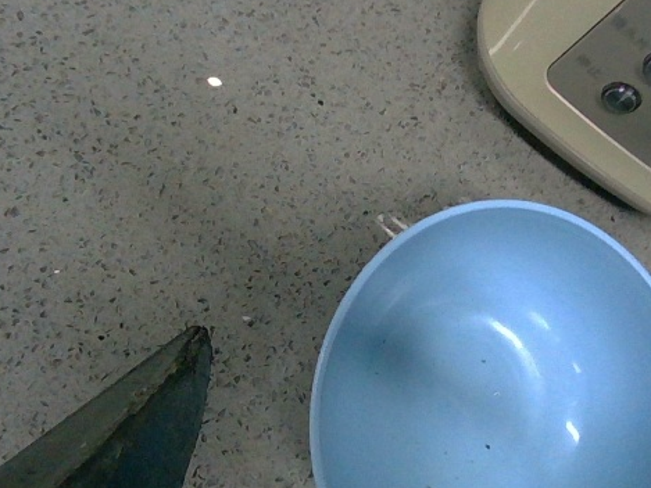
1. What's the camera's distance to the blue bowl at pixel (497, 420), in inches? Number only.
8.5
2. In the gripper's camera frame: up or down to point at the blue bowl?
down
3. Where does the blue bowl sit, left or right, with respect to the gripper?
right
